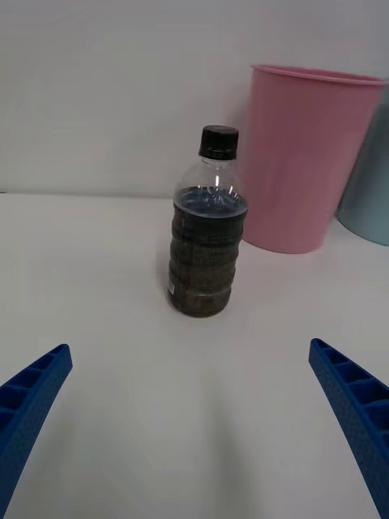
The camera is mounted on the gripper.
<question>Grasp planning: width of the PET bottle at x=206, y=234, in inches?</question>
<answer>2.5 inches</answer>
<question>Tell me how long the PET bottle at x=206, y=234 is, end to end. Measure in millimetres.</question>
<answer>183 millimetres</answer>
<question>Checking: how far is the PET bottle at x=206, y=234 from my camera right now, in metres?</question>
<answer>0.276 metres</answer>
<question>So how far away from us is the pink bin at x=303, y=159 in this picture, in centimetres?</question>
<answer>38.2 centimetres</answer>
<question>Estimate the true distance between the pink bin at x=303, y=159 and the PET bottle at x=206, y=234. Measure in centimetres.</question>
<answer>18.9 centimetres</answer>
